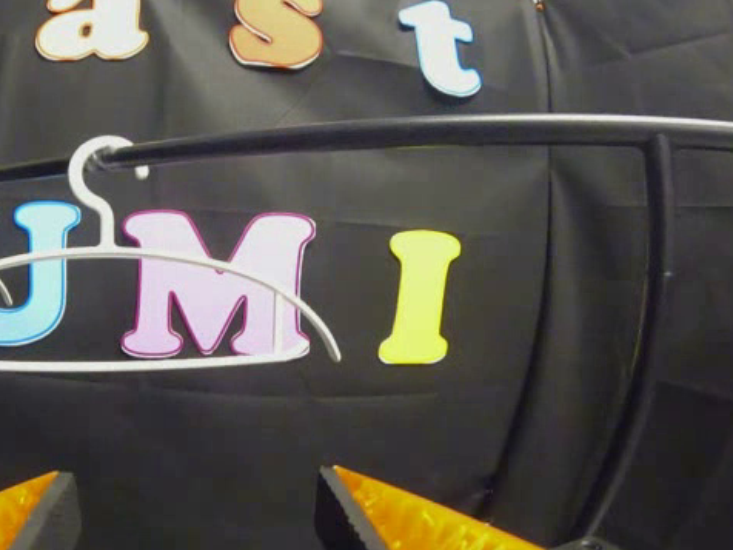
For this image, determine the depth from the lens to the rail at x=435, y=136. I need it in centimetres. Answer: It's 26.6 cm away.
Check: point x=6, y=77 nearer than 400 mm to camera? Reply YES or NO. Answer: NO.
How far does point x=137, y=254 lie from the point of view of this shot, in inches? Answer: About 12.6 in.
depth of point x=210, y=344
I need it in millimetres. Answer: It's about 828 mm away.
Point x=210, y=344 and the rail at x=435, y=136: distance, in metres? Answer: Best guess: 0.681 m.
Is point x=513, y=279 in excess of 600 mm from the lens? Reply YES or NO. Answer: YES.
